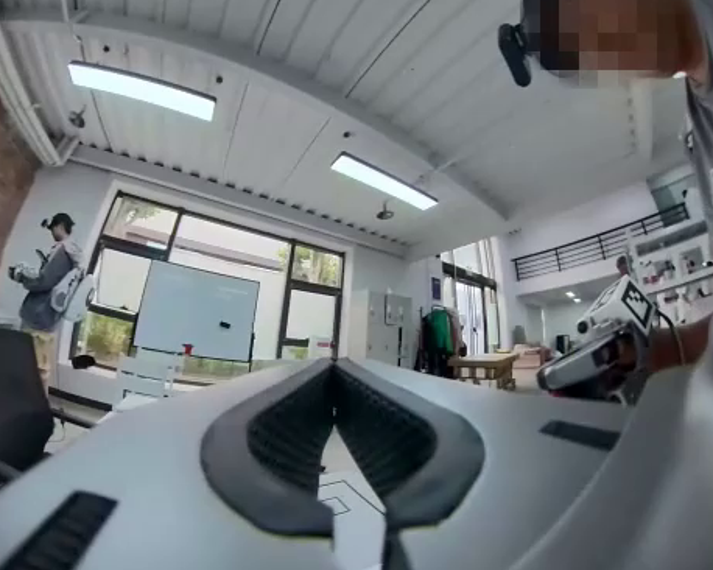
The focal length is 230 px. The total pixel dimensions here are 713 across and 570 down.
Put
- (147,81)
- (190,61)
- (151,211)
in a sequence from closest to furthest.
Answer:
(147,81), (190,61), (151,211)

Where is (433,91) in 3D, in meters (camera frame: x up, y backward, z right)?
(1.372, -1.339, 0.612)

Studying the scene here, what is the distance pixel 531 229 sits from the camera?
5914 mm

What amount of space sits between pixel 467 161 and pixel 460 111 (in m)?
0.642

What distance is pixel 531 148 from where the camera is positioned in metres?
1.800

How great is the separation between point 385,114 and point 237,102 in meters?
1.210

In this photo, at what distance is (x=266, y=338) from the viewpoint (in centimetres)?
302.5

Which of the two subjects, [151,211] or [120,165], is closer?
[120,165]

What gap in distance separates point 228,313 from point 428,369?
9.561 ft

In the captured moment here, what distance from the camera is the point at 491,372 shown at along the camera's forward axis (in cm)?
305.4

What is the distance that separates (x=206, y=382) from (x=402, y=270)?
3.469 m

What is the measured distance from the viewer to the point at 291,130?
1.702m

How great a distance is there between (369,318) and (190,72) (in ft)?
10.282

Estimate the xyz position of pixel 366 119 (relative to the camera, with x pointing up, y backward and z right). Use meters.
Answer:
(1.225, -1.488, 0.107)

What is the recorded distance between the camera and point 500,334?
569.1 centimetres

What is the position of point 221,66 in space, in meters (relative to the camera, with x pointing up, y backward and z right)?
(1.332, -0.911, -0.804)

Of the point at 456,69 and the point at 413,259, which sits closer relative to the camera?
the point at 456,69

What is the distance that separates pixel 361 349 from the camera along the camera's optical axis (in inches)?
118.03

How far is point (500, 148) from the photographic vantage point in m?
1.850

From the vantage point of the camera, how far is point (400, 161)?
2106mm

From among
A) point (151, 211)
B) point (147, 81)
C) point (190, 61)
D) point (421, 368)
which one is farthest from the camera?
point (421, 368)

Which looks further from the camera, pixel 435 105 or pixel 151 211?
pixel 151 211

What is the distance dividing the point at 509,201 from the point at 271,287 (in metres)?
3.405
